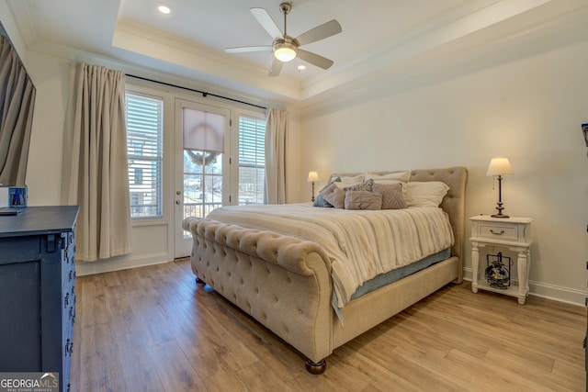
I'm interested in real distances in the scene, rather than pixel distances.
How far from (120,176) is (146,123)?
0.84m

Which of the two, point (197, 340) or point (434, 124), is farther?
point (434, 124)

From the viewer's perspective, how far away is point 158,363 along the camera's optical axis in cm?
163

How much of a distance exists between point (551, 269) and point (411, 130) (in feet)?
7.05

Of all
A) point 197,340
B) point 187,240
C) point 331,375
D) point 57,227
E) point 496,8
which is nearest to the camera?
point 57,227

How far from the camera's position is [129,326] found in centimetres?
206

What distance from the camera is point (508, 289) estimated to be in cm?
261

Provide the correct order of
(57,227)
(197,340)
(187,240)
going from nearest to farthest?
(57,227)
(197,340)
(187,240)

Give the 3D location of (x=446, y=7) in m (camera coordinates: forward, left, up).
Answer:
(2.74, -1.58, 1.95)

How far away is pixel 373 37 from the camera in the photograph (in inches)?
131

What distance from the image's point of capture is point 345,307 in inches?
65.3

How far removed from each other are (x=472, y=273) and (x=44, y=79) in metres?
5.23

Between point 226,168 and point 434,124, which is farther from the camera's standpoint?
point 226,168

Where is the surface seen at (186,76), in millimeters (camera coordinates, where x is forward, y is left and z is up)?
(3865, 1560, 1740)

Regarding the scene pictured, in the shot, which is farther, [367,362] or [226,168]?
[226,168]

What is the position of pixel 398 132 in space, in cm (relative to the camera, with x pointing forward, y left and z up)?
(382, -150, 91)

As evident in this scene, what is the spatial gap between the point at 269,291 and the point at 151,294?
157 cm

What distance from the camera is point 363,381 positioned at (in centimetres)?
148

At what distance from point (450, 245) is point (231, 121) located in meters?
3.68

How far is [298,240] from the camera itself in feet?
5.20

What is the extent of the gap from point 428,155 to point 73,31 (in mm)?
4301

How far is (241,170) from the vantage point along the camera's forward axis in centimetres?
470

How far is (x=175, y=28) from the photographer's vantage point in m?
3.18
